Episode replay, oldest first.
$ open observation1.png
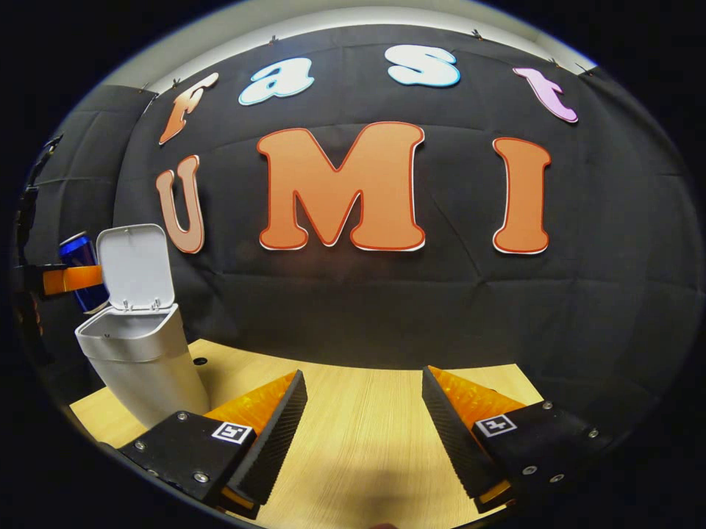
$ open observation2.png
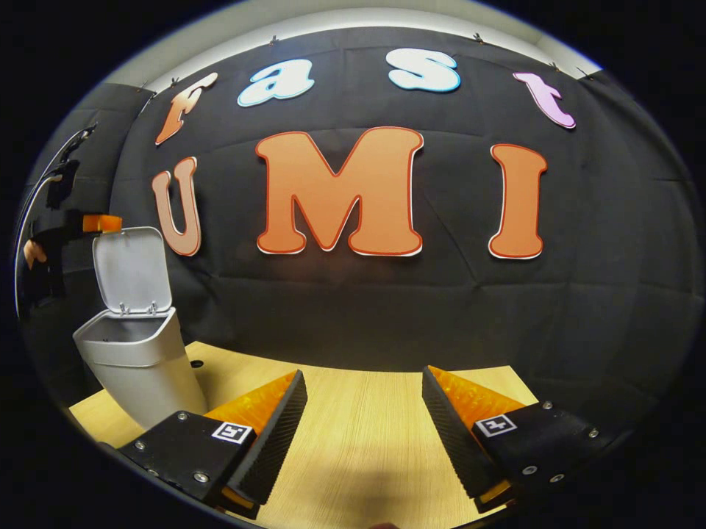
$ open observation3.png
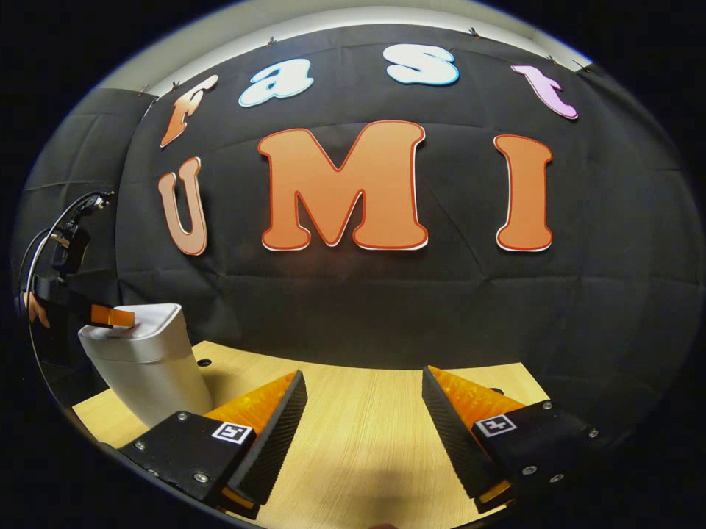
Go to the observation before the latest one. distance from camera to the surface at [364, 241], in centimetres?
Estimated at 46 centimeters.
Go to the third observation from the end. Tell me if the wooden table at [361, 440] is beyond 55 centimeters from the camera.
Nope.
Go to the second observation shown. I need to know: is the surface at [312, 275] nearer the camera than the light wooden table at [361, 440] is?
Nope.
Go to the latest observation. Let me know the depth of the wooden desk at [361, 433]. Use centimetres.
I'd say 34 centimeters.
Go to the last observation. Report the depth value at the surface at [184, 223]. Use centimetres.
Roughly 54 centimeters.
